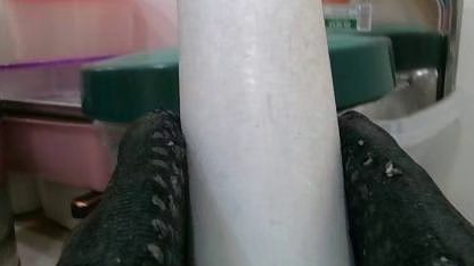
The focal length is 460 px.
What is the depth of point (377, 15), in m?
0.529
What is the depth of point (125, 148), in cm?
8.0
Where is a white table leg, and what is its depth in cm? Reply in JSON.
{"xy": [258, 64], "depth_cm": 8.2}
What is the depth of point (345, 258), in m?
0.075
